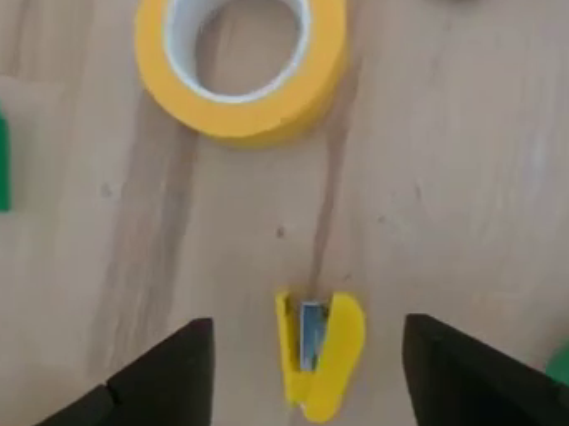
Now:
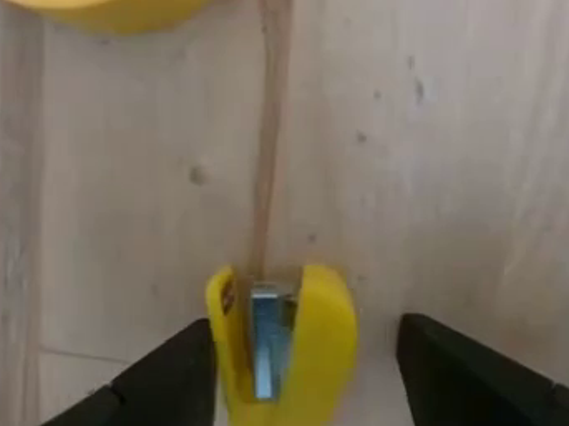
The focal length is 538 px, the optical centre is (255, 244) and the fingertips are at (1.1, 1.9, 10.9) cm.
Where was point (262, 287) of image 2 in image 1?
[312, 300]
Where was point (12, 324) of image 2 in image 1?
[150, 318]
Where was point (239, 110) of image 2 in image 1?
[309, 196]
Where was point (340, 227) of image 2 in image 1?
[365, 273]
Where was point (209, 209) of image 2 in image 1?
[286, 253]
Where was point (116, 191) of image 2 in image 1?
[230, 238]
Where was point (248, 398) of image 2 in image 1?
[295, 368]
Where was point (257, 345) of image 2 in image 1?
[304, 335]
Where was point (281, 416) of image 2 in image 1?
[315, 382]
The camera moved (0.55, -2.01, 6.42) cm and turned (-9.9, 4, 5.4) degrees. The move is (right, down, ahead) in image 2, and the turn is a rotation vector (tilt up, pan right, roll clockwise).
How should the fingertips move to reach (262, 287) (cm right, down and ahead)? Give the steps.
Match in image 1: (312, 300)
Lens distortion: small
With the camera's turn undone = (312, 300) rotated by (9.9, -4, -5.4) degrees = (275, 203)
Parallax in y = 203 - 287 = -84 px
Pixels from centre = 203 - 244 = -41 px
Depth = (focal length · move down - pixels from centre · move ahead) / parallax = (538 · (-2.01) - (-41) · 6.42) / (-84) = (-1081.38 - (-263.22)) / (-84) = -818.16 / (-84) = 9.7 cm
Right of the camera = (x - centre x) · depth / focal length = (262 - 255) · 9.7 / 538 = 0.1 cm
Down from the camera = (y - centre y) · depth / focal length = (287 - 244) · 9.7 / 538 = 0.8 cm
From the fingertips = (right, down, depth) - fingertips = (0.1, 0.8, 9.7) - (1.1, 1.9, 10.9) = (-1.0, -1.1, -1.2) cm
Is that point where the fingertips would close? maybe
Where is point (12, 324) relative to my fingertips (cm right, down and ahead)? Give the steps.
Match in image 1: (150, 318)
Lens distortion: small
With the camera's turn undone = (150, 318) rotated by (9.9, -4, -5.4) degrees = (115, 236)
Parallax in x = 115 - 12 = 103 px
Pixels from centre = 115 - 255 = -140 px
Depth = (focal length · move right - pixels from centre · move ahead) / parallax = (538 · 0.55 - (-140) · 6.42) / 103 = (295.9 - (-898.8)) / 103 = 1194.7 / 103 = 11.6 cm
Right of the camera = (x - centre x) · depth / focal length = (12 - 255) · 11.6 / 538 = -5.2 cm
Down from the camera = (y - centre y) · depth / focal length = (324 - 244) · 11.6 / 538 = 1.7 cm
From the fingertips = (right, down, depth) - fingertips = (-5.2, 1.7, 11.6) - (1.1, 1.9, 10.9) = (-6.3, -0.2, 0.7) cm
Is that point where the fingertips would close? no
